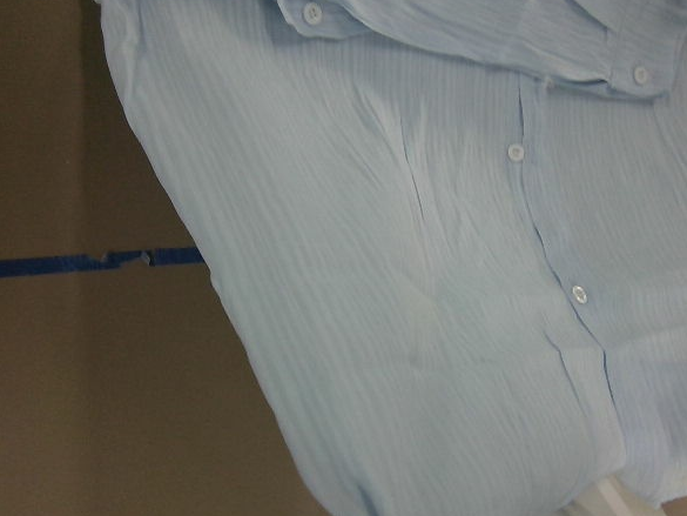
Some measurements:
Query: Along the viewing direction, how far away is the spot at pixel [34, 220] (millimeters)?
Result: I'd say 312 mm.
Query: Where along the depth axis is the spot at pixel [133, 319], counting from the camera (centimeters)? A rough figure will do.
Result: Estimated at 32 cm.
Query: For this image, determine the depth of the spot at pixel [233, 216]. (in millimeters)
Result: About 205 mm.
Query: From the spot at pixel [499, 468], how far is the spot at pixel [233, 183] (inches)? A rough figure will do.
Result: They're about 6 in apart.
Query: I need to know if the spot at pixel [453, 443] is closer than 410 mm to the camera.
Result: Yes
